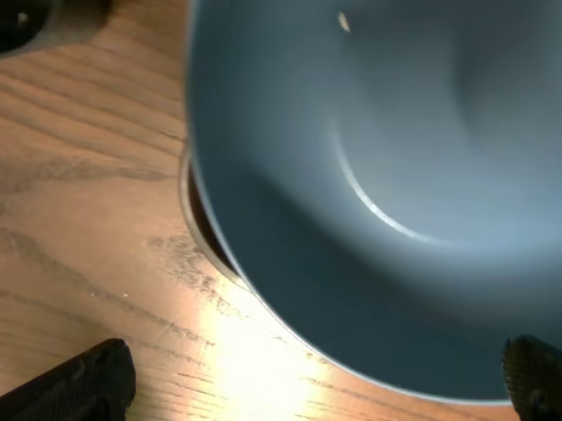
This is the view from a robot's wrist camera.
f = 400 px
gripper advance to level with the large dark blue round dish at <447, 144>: 85 mm
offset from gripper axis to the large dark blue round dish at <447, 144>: Right: 53 mm; up: 29 mm
